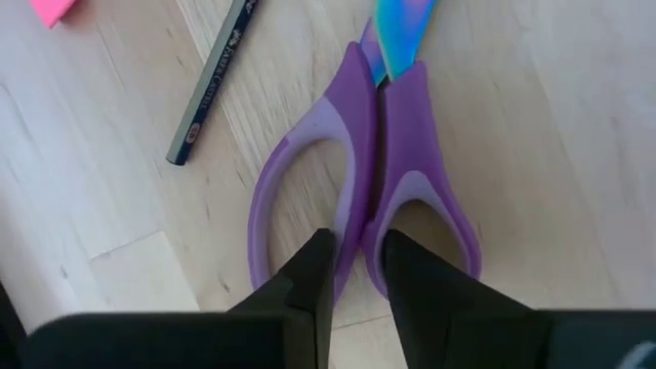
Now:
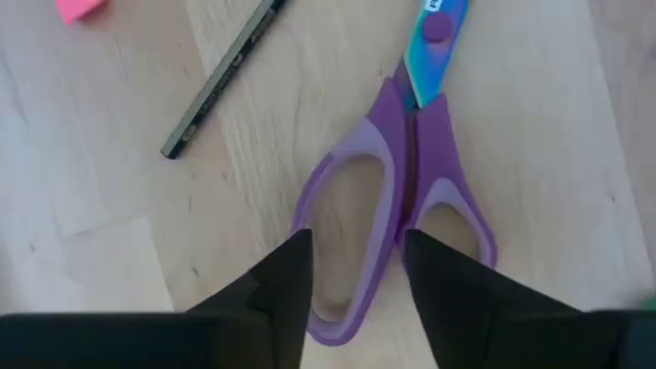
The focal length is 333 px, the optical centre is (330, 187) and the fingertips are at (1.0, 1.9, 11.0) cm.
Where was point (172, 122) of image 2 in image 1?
[174, 122]
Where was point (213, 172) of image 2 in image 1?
[227, 173]
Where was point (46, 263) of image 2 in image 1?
[81, 289]
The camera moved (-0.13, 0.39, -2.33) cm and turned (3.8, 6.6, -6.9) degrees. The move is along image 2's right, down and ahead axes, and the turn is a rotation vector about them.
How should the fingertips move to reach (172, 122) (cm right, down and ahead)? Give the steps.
In image 1: (174, 122)
Lens distortion: small
Corrected for the turn = (174, 122) rotated by (-3.8, -6.6, 6.9) degrees = (135, 120)
Parallax in x = 135 − 172 = -37 px
Pixels from centre = 135 − 330 = -195 px
Depth = (focal length × move right − pixels from centre × move ahead) ÷ parallax = (333 × (-0.13) − (-195) × (-2.33)) ÷ (-37) = (-43.29 − 454.35) ÷ (-37) = -497.64 ÷ (-37) = 13.4 cm
Right of the camera = (x − centre x) × depth ÷ focal length = (172 − 330) × 13.4 ÷ 333 = -6.4 cm
Down from the camera = (y − centre y) × depth ÷ focal length = (122 − 187) × 13.4 ÷ 333 = -2.6 cm
Offset = (right, down, depth) − fingertips = (-6.4, -2.6, 13.4) − (1.0, 1.9, 11.0) = (-7.4, -4.5, 2.4) cm
Would the fingertips close on that exact spot? no
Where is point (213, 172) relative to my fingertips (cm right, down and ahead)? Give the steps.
In image 1: (227, 173)
Lens distortion: small
Corrected for the turn = (227, 173) rotated by (-3.8, -6.6, 6.9) degrees = (185, 180)
Parallax in x = 185 − 213 = -28 px
Pixels from centre = 185 − 330 = -145 px
Depth = (focal length × move right − pixels from centre × move ahead) ÷ parallax = (333 × (-0.13) − (-145) × (-2.33)) ÷ (-28) = (-43.29 − 337.85) ÷ (-28) = -381.14 ÷ (-28) = 13.6 cm
Right of the camera = (x − centre x) × depth ÷ focal length = (213 − 330) × 13.6 ÷ 333 = -4.8 cm
Down from the camera = (y − centre y) × depth ÷ focal length = (172 − 187) × 13.6 ÷ 333 = -0.6 cm
Offset = (right, down, depth) − fingertips = (-4.8, -0.6, 13.6) − (1.0, 1.9, 11.0) = (-5.8, -2.5, 2.6) cm
Would the fingertips close on that exact spot? no
